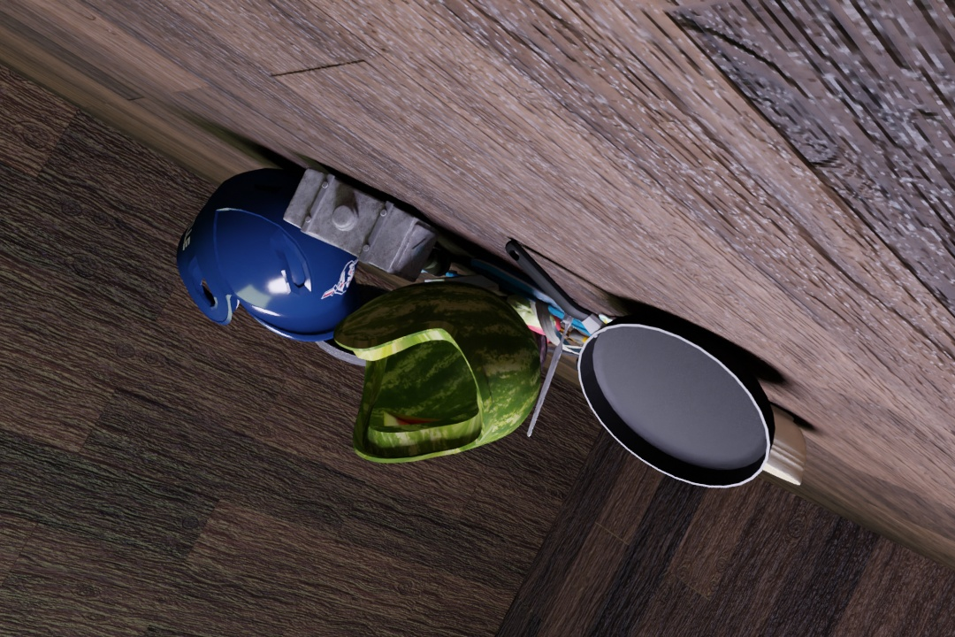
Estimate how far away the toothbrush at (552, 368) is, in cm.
101.4
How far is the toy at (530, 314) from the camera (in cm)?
120.7
